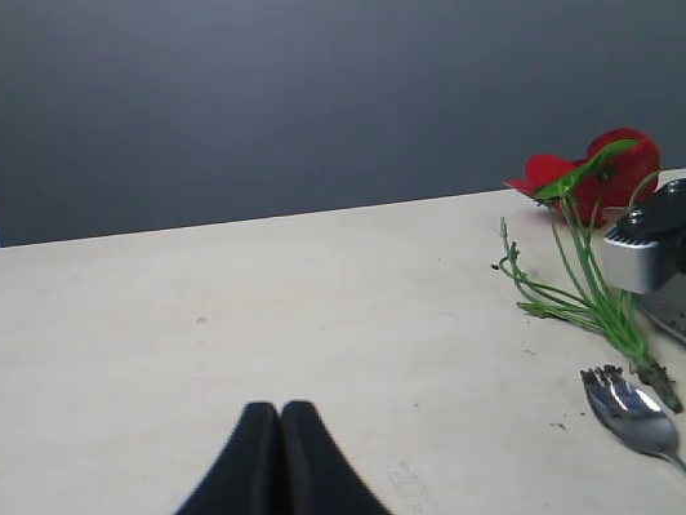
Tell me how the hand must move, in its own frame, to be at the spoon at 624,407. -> right: 8.3 inches, down: 5.3 inches and forward: 9.3 inches
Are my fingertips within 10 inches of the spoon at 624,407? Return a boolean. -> false
